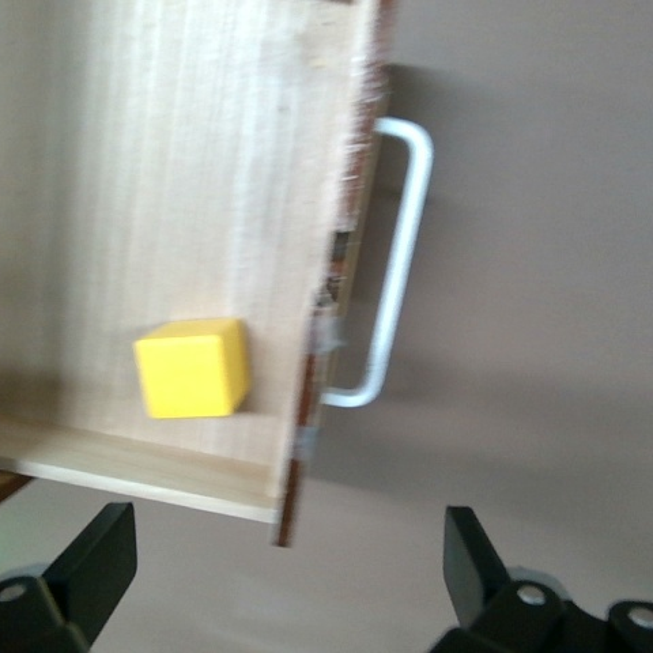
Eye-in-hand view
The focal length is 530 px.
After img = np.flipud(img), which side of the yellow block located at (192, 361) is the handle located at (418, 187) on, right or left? right
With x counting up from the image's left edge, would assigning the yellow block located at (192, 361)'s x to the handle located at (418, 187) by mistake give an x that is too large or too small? too small
